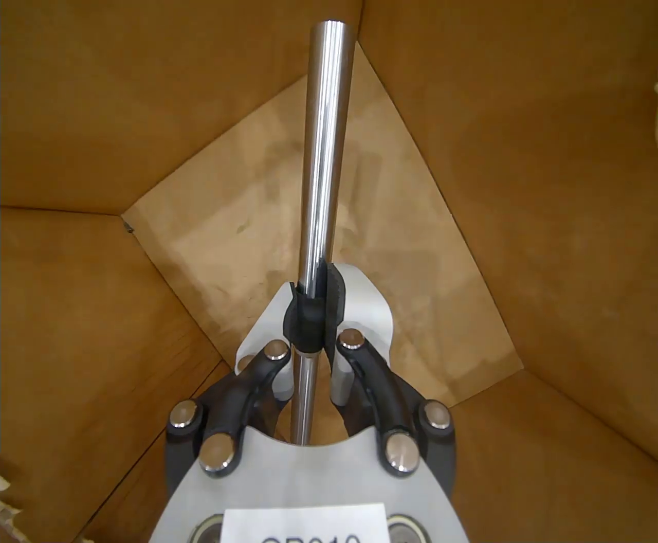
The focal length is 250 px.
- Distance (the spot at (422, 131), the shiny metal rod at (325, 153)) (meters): 0.101
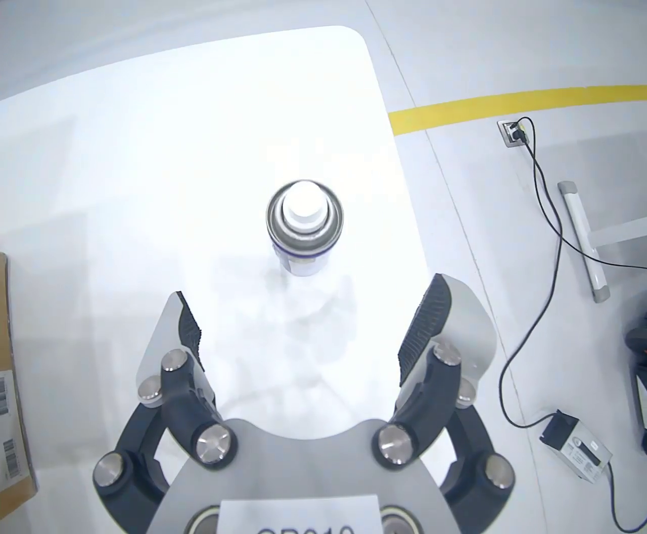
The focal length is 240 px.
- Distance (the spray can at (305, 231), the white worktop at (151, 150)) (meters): 0.210
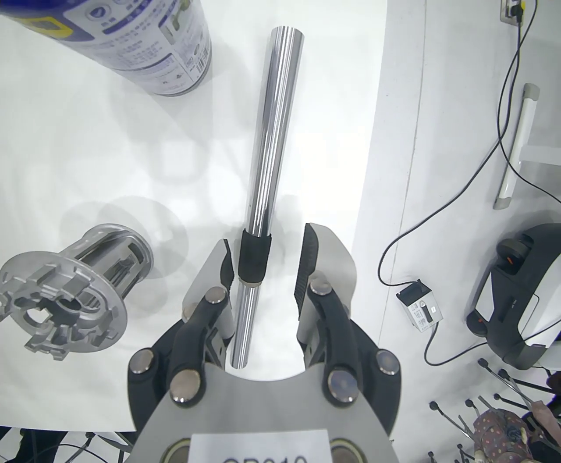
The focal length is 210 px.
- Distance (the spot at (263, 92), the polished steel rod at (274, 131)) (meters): 0.022
